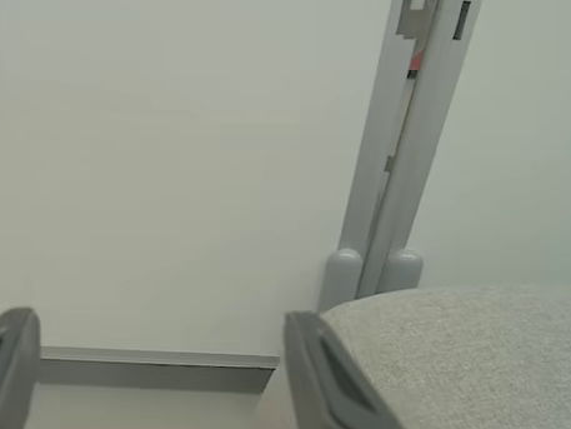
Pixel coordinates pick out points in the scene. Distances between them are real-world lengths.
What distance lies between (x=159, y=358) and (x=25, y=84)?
36.6cm

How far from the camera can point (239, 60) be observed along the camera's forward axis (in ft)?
2.038

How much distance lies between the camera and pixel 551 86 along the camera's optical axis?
2.272 ft

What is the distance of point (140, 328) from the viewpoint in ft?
2.385

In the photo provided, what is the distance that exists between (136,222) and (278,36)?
237mm

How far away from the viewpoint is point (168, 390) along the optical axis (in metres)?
0.786

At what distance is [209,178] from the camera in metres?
0.664

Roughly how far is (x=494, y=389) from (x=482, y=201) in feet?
1.350

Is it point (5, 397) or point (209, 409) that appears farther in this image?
point (209, 409)

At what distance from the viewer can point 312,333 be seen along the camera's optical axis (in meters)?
0.106

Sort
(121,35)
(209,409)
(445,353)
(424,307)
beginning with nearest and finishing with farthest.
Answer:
(445,353)
(424,307)
(121,35)
(209,409)

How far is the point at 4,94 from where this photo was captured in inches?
23.03

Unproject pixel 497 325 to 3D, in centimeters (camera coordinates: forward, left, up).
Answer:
(40.8, -12.6, -6.9)

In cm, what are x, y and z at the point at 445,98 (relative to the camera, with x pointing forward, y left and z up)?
(67.9, -15.3, 11.3)

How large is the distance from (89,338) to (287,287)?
0.819 ft

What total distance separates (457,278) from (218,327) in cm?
28.3

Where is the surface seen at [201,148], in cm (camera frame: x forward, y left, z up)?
(64.8, 8.7, 6.9)

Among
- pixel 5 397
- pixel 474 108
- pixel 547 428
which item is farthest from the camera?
pixel 474 108

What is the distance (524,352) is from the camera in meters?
0.383

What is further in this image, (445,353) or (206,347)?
(206,347)

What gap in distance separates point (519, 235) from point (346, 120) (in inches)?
9.78

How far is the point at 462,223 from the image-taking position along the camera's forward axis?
0.744 m
